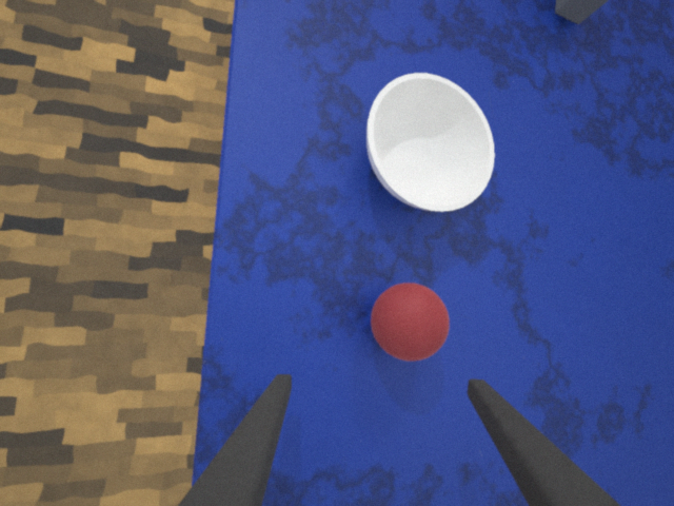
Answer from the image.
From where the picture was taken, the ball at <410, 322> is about 156 mm away.
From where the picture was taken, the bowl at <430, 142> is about 212 mm away.
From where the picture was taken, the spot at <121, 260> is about 950 mm away.
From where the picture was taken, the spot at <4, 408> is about 837 mm away.
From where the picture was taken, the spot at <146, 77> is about 1029 mm away.
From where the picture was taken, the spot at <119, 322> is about 930 mm away.
